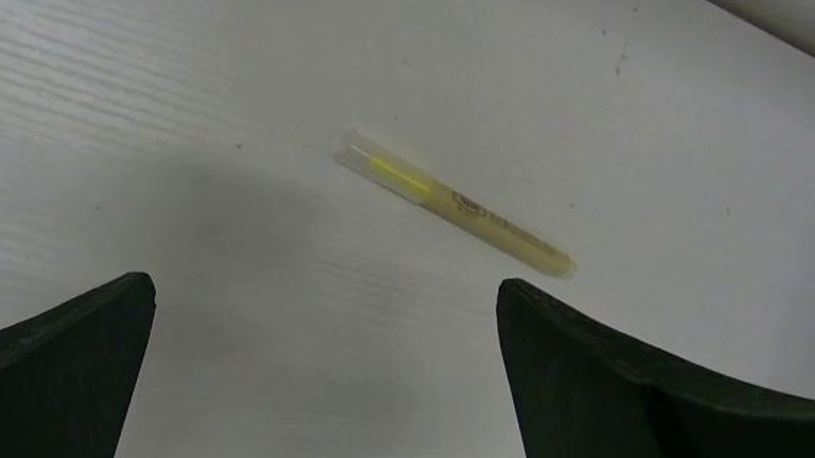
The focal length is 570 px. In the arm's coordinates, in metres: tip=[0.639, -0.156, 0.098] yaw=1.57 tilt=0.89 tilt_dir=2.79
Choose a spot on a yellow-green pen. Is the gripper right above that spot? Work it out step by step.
Yellow-green pen: pixel (363, 155)
Where the gripper would land: (259, 257)
Error right in the picture ≈ 0.039 m
Error up in the picture ≈ 0.038 m
Picture right, in the arm's axes = (cos(yaw), sin(yaw)) = (cos(1.57), sin(1.57)) = (0.001, 1.000)
Picture up, in the arm's axes = (-sin(yaw), cos(yaw)) = (-1.000, 0.001)
Move = error right * picture right + error up * picture up = 0.039 * (0.001, 1.000) + 0.038 * (-1.000, 0.001) = (-0.038, 0.039) m
Target = tip + move = (0.639, -0.156) + (-0.038, 0.039) = (0.601, -0.117) m
Length of the move = sqrt((-0.038)^2 + 0.039^2) = 0.054 m
Lined up (within 0.02 m)? 0.054 >= 0.02, so no
